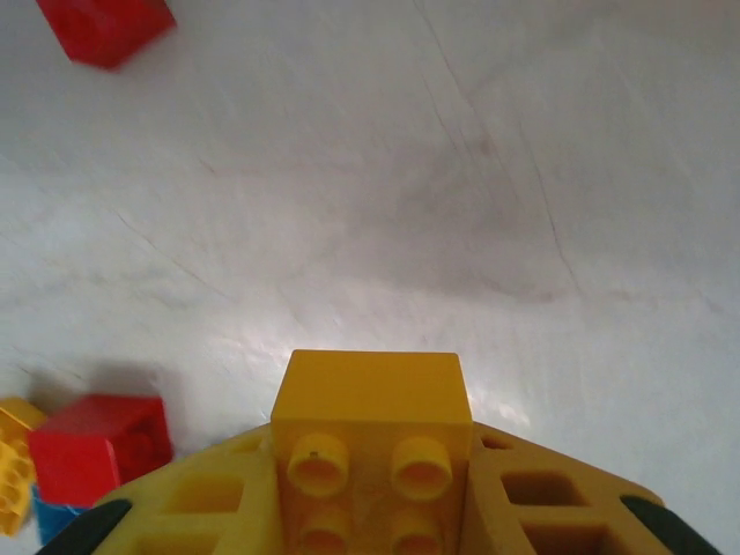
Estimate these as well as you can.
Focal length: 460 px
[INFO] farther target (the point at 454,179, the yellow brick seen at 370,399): the point at 454,179
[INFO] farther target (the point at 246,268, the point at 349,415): the point at 246,268
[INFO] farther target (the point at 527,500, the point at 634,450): the point at 634,450
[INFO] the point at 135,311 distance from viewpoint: 19 centimetres
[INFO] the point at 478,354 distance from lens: 16 centimetres
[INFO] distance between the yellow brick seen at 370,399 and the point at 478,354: 10 centimetres
